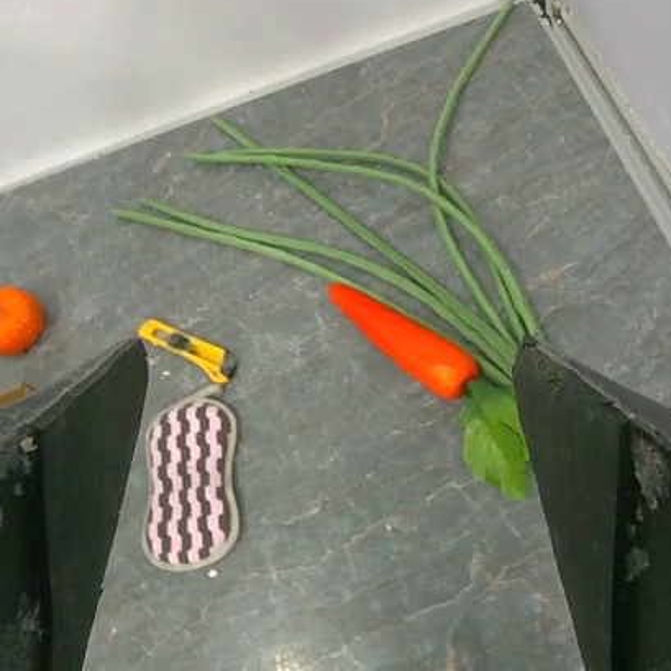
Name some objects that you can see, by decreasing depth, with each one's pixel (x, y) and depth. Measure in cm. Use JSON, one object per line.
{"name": "yellow utility knife", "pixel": [217, 363], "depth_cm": 63.8}
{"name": "green long bean", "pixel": [420, 276], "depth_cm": 61.4}
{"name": "patterned sponge", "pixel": [192, 520], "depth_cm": 56.3}
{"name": "green long bean", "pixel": [525, 314], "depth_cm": 55.9}
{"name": "orange carrot", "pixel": [430, 358], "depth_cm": 54.1}
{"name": "green long bean", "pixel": [492, 371], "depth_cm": 53.9}

